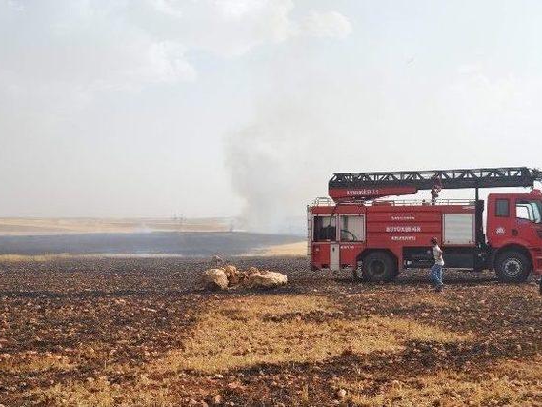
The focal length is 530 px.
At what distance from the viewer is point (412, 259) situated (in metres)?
21.7

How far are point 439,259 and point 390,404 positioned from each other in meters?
12.4

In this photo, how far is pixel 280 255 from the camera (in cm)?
4605

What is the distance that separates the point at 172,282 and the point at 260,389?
15884mm

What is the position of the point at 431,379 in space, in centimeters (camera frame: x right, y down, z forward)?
(255, 281, 846)

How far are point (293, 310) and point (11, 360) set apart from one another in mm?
7660

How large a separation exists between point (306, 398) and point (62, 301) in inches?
482

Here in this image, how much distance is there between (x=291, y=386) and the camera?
819 centimetres

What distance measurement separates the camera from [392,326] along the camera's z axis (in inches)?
497

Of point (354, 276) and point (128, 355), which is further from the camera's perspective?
point (354, 276)

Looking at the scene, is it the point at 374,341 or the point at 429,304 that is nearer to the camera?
the point at 374,341

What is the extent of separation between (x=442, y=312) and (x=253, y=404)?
8.56 meters

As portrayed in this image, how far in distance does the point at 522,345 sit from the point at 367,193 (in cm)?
1321

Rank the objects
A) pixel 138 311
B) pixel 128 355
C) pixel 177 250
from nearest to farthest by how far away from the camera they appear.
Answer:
pixel 128 355
pixel 138 311
pixel 177 250

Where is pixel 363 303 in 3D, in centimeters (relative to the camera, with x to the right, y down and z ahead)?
(281, 305, 1612)

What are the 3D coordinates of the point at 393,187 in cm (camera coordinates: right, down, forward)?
(542, -71, 2338)

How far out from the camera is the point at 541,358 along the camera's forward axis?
381 inches

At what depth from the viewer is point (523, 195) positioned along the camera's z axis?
69.7 feet

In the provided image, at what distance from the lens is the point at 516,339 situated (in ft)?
36.3

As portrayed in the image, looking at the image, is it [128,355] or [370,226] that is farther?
[370,226]

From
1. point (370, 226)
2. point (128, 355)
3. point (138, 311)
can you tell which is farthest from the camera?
point (370, 226)

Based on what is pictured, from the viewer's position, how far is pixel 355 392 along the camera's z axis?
311 inches

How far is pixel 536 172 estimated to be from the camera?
22.4 metres
